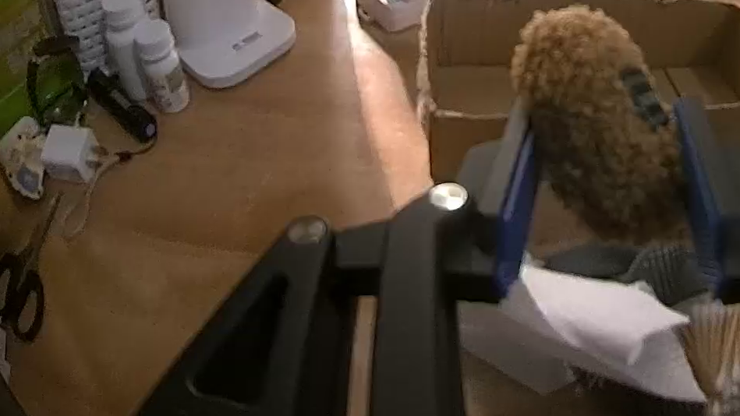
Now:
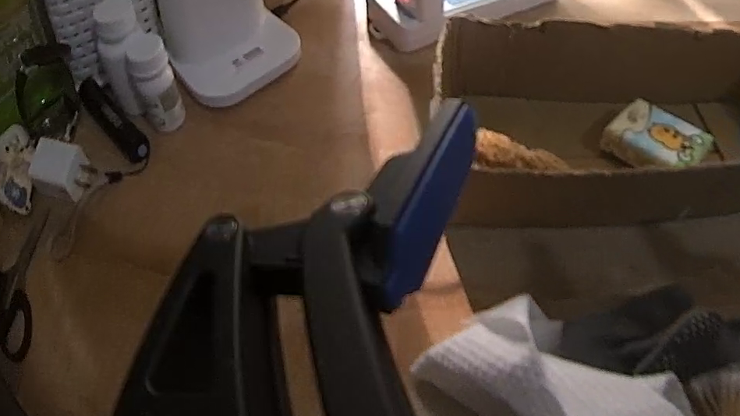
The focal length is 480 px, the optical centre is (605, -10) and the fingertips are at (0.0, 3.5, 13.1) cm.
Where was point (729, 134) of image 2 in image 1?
[696, 98]
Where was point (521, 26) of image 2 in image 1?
out of view
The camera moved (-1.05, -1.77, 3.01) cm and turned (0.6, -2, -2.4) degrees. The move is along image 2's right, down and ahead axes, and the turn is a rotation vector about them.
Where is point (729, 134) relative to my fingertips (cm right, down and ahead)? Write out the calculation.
Same point in image 1: (696, 98)
Lens distortion: too large to triangulate
Estimated depth: about 35.9 cm
Right of the camera: about 9.8 cm
Down from the camera: about 11.4 cm
Offset = (right, down, depth) - fingertips = (9.8, 11.4, 35.9) - (0.0, 3.5, 13.1) = (9.8, 7.9, 22.8) cm
Between the fingers? no
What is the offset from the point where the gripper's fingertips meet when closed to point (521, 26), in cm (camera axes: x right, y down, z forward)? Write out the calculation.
Same point in image 1: out of view, so can't triangulate
Estimated depth: about 31.7 cm
Right of the camera = (x - centre x) * depth / focal length = (521 - 605) * 31.7 / 480 = -5.5 cm
Down from the camera = (y - centre y) * depth / focal length = (26 - (-10)) * 31.7 / 480 = 2.4 cm
Offset = (right, down, depth) - fingertips = (-5.5, 2.4, 31.7) - (0.0, 3.5, 13.1) = (-5.5, -1.1, 18.6) cm
Between the fingers? no
